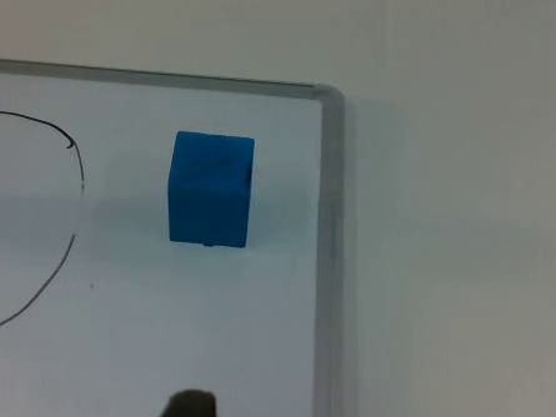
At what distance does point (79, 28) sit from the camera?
635 millimetres

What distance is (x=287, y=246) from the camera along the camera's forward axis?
18.95 inches

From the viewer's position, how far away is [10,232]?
1.558 feet

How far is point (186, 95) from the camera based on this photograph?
0.577 meters

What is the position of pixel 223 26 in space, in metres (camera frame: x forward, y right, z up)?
(0.647, -0.046, 0.153)

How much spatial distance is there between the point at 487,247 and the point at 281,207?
13.5 cm

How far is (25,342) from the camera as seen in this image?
1.381ft

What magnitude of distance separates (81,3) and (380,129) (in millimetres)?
285

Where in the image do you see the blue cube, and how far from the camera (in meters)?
(210, 189), 0.441 meters

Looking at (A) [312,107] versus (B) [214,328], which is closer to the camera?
(B) [214,328]

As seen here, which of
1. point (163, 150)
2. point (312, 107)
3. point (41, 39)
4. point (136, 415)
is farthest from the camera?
point (41, 39)

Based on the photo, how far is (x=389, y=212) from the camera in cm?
51.1

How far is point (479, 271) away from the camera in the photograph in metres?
0.481

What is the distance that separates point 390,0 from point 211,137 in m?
0.294

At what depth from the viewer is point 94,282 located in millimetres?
452

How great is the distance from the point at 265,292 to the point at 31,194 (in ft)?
0.563

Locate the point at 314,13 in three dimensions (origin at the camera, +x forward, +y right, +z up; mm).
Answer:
(669, 31, 169)

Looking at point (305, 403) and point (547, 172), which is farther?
point (547, 172)
